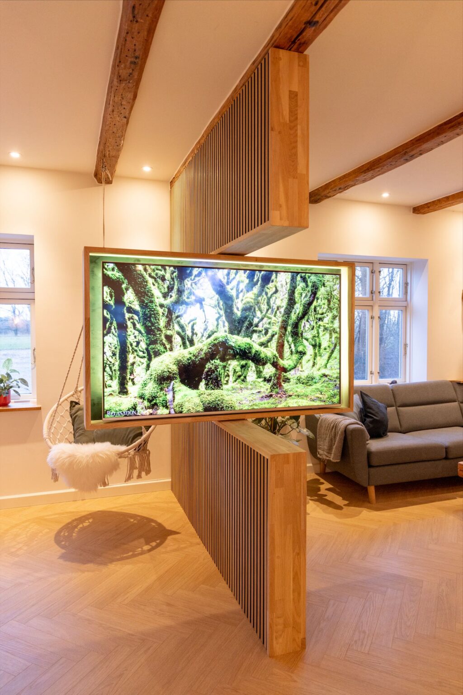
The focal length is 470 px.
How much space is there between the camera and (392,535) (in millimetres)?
3176

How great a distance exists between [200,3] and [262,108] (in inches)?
17.6

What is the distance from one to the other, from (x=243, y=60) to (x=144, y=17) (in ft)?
1.77

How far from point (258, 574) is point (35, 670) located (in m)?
0.99

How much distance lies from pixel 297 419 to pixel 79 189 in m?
2.60

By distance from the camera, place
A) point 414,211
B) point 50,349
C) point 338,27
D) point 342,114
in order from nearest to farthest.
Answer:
point 338,27 < point 342,114 < point 50,349 < point 414,211

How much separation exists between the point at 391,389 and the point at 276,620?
9.89ft

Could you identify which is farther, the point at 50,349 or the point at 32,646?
the point at 50,349

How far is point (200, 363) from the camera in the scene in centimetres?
220

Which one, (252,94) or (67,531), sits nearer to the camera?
(252,94)

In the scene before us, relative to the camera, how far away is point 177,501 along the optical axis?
12.6 feet

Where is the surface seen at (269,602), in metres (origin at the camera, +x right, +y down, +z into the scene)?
(0.16, 1.08, 1.99)

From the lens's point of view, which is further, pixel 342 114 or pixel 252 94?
pixel 342 114

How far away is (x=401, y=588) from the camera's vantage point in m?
2.54

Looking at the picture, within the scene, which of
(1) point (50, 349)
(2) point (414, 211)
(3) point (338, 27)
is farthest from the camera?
(2) point (414, 211)

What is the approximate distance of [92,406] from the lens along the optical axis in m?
2.06

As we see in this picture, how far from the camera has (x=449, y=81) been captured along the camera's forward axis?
8.02 ft

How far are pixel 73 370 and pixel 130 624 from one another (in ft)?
7.06

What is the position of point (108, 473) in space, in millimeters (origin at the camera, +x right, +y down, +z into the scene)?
(-756, 772, 2883)

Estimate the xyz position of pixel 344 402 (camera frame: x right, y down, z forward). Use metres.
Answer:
(0.58, 0.28, 2.41)

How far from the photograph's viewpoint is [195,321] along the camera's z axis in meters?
2.20

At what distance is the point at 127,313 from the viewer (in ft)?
6.90

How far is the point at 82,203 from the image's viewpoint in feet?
12.6
